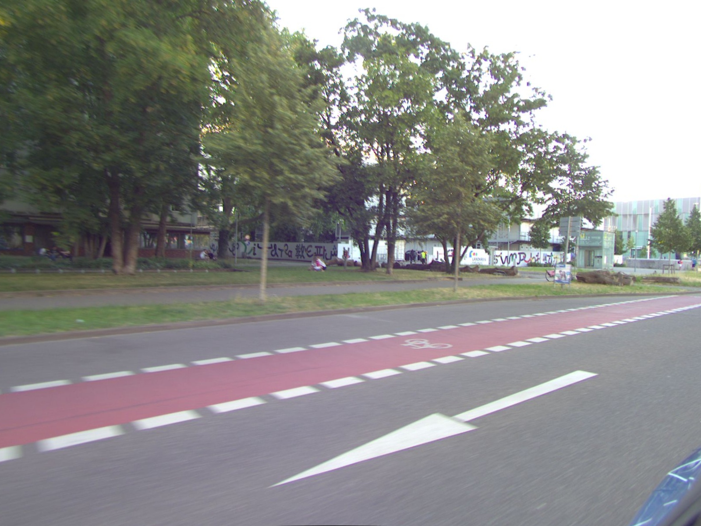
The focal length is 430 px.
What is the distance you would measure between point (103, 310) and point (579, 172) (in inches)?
912

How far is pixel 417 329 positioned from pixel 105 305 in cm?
755

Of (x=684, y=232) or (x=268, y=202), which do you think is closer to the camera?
(x=268, y=202)

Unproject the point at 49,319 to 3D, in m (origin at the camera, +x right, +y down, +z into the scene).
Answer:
(-6.04, 1.10, 8.51)

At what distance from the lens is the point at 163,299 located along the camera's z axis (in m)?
11.7

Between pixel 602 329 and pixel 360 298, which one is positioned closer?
pixel 602 329

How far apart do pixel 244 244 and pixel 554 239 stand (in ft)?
147

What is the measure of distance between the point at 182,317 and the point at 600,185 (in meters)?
22.0

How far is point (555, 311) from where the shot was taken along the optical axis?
1312 cm

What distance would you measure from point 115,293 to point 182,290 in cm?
205

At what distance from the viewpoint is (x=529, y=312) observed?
1267 centimetres

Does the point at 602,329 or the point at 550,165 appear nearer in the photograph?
the point at 602,329

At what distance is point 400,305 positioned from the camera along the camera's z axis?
13.4m

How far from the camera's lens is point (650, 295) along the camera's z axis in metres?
19.1

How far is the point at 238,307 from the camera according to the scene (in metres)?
11.1

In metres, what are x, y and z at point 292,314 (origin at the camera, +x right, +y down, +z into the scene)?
(-1.46, 1.24, 10.88)

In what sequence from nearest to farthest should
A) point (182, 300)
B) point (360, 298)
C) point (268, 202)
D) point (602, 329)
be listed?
point (602, 329)
point (182, 300)
point (268, 202)
point (360, 298)

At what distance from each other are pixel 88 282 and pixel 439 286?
45.7 feet

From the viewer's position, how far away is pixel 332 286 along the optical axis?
58.0 feet

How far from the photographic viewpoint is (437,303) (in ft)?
47.8

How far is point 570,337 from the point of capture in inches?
341

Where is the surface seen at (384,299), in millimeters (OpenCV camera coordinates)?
(1072, 1135, 14223)

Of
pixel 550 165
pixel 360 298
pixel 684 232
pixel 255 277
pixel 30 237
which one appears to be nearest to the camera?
pixel 360 298
